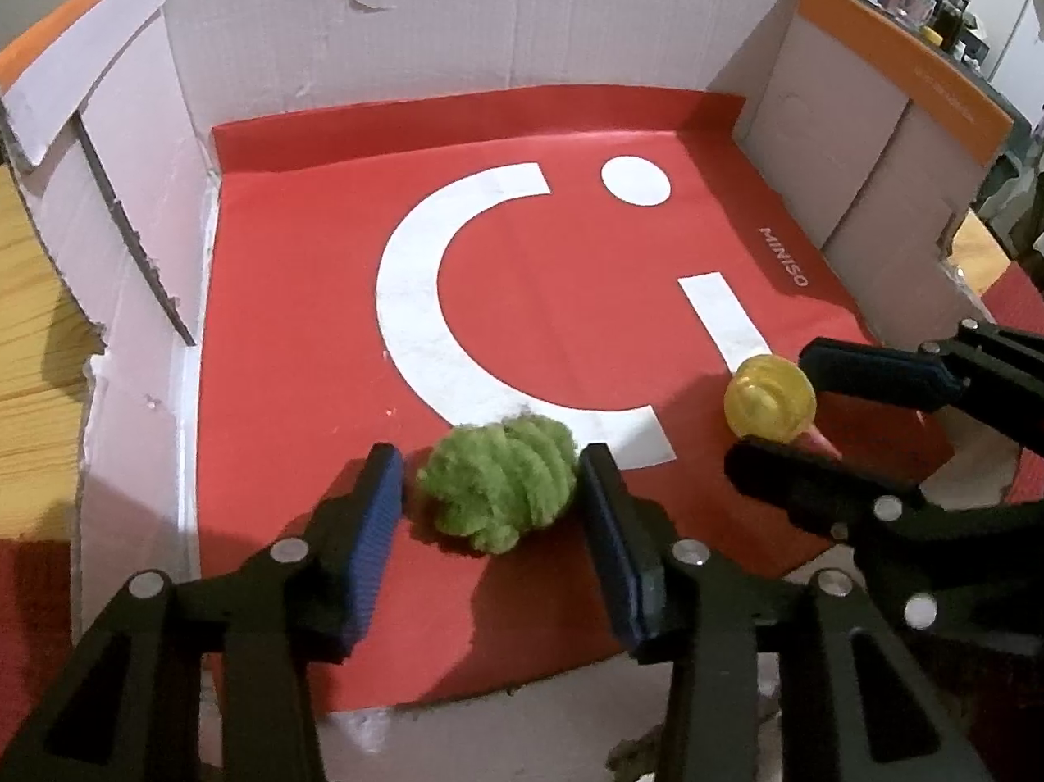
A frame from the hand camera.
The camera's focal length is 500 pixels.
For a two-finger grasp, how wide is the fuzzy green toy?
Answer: approx. 1.4 inches
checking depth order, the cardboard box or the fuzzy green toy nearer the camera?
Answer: the fuzzy green toy
